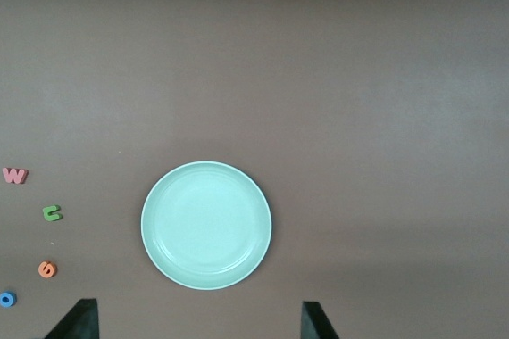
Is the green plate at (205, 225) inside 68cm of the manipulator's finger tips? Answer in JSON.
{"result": true}
